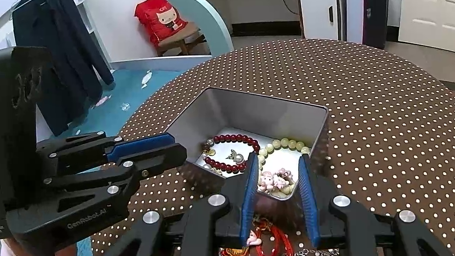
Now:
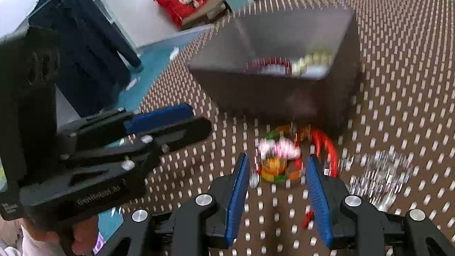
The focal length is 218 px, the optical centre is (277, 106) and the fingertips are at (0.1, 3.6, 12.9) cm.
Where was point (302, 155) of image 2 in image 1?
[263, 242]
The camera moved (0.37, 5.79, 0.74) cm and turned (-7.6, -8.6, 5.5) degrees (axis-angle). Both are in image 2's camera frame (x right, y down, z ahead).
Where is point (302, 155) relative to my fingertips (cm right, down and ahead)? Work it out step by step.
Match in image 1: (263, 242)
Lens distortion: too large to triangulate
Depth ≈ 17.1 cm
Right of the camera ≈ 2.1 cm
Down from the camera ≈ 3.9 cm
From the fingertips = (right, down, depth) - fingertips = (2.1, 3.9, 17.1) - (0.1, 3.6, 12.9) = (2.0, 0.3, 4.2) cm
Would the fingertips close on that exact spot? no
